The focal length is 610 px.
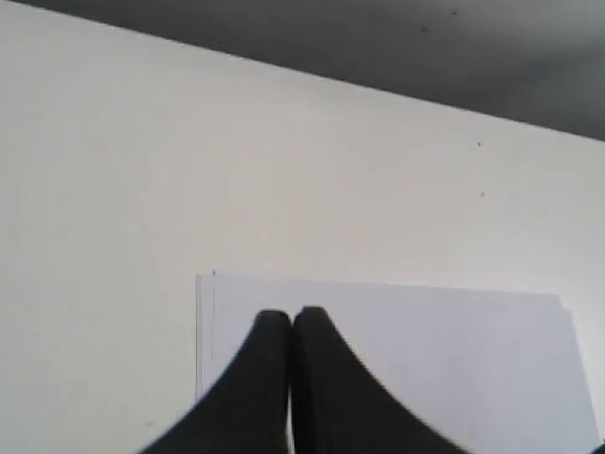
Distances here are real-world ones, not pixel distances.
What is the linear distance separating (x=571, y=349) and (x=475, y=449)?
131 mm

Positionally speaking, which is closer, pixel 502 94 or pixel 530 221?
pixel 530 221

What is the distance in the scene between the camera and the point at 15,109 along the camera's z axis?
1.332ft

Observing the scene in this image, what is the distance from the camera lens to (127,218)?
40.7cm

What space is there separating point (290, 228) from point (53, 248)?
0.163 m

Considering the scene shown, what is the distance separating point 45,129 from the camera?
0.409m

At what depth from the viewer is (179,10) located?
68.8 centimetres

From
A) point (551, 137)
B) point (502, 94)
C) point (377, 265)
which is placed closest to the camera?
point (377, 265)

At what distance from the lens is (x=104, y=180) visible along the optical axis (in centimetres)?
41.1

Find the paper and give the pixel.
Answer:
(450, 356)

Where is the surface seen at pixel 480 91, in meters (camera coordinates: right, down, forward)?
(0.246, -0.187, 0.856)

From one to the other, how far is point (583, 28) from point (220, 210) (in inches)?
21.34

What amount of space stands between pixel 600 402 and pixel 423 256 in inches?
7.13

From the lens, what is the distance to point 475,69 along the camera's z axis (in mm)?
804

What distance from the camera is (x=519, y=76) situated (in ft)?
2.716

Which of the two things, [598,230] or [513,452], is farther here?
[598,230]

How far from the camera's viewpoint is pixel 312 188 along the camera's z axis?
0.474 metres

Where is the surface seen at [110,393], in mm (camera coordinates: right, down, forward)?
(-114, 98, 364)
